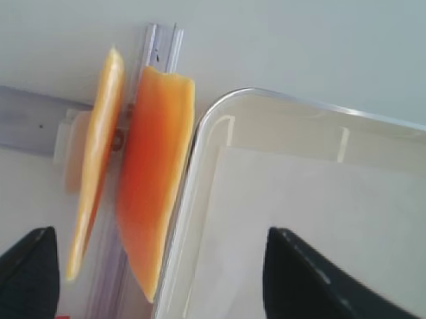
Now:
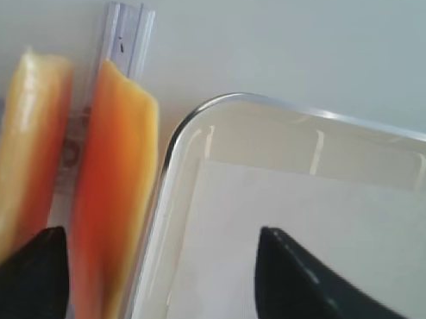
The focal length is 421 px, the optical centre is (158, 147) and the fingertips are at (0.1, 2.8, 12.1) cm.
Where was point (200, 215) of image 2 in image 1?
[220, 193]
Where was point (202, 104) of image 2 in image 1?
[220, 98]
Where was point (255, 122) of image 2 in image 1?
[265, 113]
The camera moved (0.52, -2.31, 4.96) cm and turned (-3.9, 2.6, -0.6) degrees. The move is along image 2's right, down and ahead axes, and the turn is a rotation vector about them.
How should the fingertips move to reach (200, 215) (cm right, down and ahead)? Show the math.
Match in image 1: (220, 193)
Lens distortion: small
With the camera's turn undone = (220, 193) rotated by (3.9, -2.6, 0.6) degrees = (200, 165)
Disparity in y = 165 - 215 = -50 px
Pixels from centre = 165 - 147 = 18 px
Depth = (focal length * move down - pixels from centre * move ahead) / disparity = (421 * (-2.31) - 18 * 4.96) / (-50) = (-972.51 - 89.28) / (-50) = -1061.79 / (-50) = 21.2 cm
Right of the camera = (x - centre x) * depth / focal length = (200 - 158) * 21.2 / 421 = 2.1 cm
Down from the camera = (y - centre y) * depth / focal length = (215 - 147) * 21.2 / 421 = 3.4 cm
Offset = (right, down, depth) - fingertips = (2.1, 3.4, 21.2) - (0.1, 2.8, 12.1) = (2.0, 0.6, 9.1) cm
Would closing now pinch that exact spot? no
